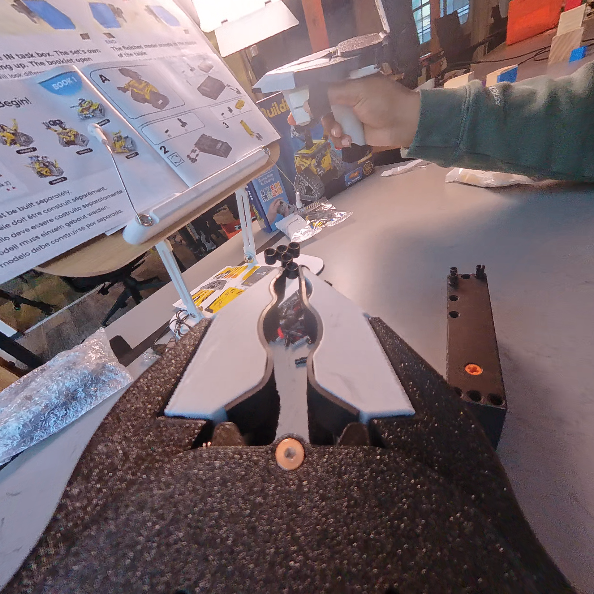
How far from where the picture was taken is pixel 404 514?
4.4 cm

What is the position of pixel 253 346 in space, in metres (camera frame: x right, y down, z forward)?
(-0.014, 0.017, 0.083)

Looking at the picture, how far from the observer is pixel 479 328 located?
0.492 ft

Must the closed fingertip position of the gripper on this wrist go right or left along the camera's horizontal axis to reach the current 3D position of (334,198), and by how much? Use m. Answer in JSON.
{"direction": "right", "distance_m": 0.089}

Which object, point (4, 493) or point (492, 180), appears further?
point (492, 180)

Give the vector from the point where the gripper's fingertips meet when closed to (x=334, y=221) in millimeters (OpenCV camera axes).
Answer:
(69, -124, 306)

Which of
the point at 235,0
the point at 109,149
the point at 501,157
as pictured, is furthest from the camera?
the point at 235,0

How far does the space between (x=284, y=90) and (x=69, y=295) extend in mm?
4212

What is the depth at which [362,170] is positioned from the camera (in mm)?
609

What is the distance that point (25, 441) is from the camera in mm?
272

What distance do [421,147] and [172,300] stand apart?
459 mm

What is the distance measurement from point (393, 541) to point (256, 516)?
2.3cm

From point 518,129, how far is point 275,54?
22.42 inches

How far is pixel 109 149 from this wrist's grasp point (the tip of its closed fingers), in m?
0.190

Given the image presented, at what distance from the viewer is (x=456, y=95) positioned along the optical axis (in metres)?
0.284

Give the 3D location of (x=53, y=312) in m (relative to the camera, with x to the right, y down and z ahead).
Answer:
(-2.892, 0.189, 2.962)

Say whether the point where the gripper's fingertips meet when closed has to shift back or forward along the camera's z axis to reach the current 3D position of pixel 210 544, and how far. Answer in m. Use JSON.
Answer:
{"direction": "back", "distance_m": 0.112}

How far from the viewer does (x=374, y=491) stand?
0.047 meters

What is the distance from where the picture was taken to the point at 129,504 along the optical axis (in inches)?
1.77

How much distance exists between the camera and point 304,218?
0.503m

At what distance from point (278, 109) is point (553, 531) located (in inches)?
23.37

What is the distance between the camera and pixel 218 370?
0.248 ft

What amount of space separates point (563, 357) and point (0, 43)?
475 mm

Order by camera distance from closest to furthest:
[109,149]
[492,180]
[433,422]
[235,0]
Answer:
1. [433,422]
2. [109,149]
3. [492,180]
4. [235,0]

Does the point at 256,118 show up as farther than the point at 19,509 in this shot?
Yes

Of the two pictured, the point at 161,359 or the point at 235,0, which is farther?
the point at 235,0

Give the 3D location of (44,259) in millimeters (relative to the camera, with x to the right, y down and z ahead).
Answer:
(-174, -26, 172)
